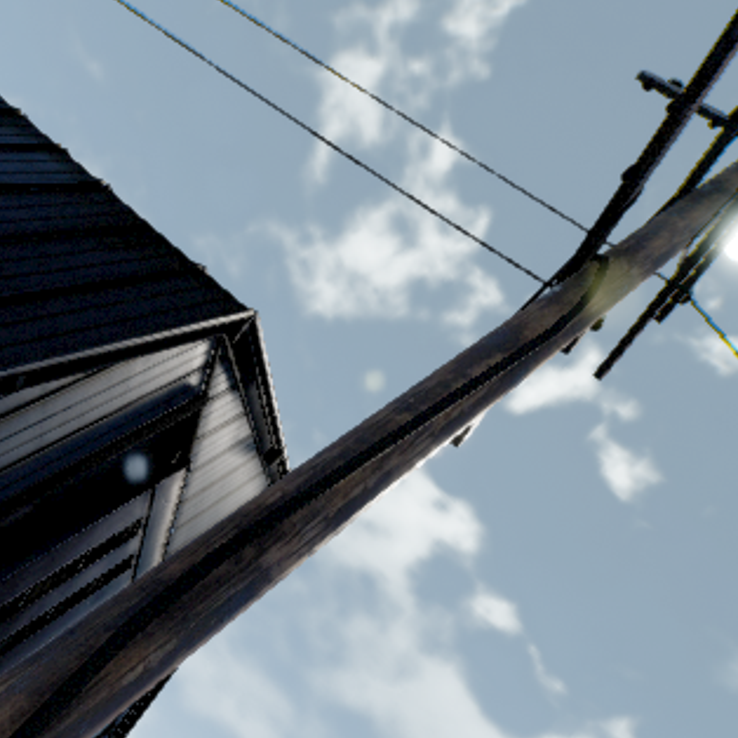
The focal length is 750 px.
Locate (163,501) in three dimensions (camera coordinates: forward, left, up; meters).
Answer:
(16.42, 4.74, -3.04)

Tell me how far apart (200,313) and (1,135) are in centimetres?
602

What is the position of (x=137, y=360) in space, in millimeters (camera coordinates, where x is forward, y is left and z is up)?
(12190, 3928, 116)

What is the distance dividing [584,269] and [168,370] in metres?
10.9

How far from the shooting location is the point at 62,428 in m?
11.7

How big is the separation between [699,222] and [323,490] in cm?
295

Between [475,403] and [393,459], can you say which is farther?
[475,403]

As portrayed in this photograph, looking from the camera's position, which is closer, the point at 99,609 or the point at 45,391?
the point at 99,609

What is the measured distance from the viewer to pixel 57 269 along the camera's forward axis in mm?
11724

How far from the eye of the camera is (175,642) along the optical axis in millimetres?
1551

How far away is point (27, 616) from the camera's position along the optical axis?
1467 centimetres

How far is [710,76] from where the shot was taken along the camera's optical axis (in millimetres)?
2888

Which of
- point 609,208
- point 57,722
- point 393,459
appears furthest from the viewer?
point 609,208

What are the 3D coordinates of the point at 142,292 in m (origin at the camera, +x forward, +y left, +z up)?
(12.39, 3.89, 1.26)

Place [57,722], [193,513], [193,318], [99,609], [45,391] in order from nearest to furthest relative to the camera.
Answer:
[57,722] → [99,609] → [45,391] → [193,318] → [193,513]

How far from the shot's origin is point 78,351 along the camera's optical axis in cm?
1016

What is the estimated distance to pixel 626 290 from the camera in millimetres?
3402

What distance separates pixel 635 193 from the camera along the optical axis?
3246 mm

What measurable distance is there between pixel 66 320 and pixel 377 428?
9.75m

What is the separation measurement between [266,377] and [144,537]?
15.8 feet

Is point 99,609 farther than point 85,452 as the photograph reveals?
No

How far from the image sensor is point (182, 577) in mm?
1588

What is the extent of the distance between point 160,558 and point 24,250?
32.1 feet
